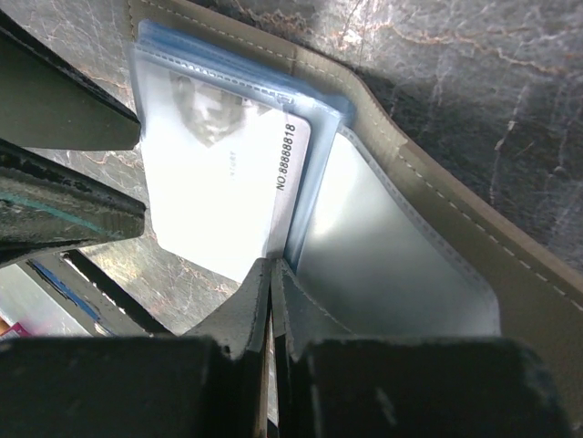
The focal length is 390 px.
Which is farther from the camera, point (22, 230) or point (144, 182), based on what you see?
point (144, 182)

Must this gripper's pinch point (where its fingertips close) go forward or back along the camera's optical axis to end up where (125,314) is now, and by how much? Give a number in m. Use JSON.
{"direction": "forward", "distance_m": 0.157}

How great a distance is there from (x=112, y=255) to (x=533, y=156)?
245 millimetres

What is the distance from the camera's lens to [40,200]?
8.6 centimetres

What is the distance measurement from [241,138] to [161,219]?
0.07 m

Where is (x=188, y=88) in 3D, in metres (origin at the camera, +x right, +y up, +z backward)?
(-0.030, 0.038, -0.113)

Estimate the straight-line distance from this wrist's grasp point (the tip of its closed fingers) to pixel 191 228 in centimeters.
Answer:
3.6

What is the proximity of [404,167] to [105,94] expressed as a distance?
0.294 feet

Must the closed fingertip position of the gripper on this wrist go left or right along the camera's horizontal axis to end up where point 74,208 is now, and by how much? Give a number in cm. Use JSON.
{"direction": "left", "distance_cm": 4.5}

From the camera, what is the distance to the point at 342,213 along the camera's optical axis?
107mm

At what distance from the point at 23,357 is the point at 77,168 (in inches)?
8.37

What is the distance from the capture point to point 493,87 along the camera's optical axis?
0.08 metres

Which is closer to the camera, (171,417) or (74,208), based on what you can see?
(171,417)

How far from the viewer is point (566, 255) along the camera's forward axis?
0.310 ft

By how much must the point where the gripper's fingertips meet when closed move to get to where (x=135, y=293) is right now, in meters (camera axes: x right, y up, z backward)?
(-0.103, -0.035, -0.123)

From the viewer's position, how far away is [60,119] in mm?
113

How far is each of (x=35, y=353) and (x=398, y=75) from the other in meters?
0.09

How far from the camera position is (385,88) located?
0.10 metres

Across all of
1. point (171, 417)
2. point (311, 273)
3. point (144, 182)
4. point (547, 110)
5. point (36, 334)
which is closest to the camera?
point (171, 417)

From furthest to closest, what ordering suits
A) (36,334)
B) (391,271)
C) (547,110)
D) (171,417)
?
(36,334) → (391,271) → (547,110) → (171,417)

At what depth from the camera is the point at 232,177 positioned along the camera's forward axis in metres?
0.13

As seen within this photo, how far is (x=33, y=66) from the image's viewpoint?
98 mm

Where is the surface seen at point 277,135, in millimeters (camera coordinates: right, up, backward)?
(-4, 23, -108)

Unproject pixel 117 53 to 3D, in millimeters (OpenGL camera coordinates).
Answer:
(-65, 62, -144)

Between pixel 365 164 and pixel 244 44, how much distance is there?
0.158ft

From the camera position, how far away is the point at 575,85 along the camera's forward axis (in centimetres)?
7.7

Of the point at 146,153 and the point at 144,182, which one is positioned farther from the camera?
the point at 144,182
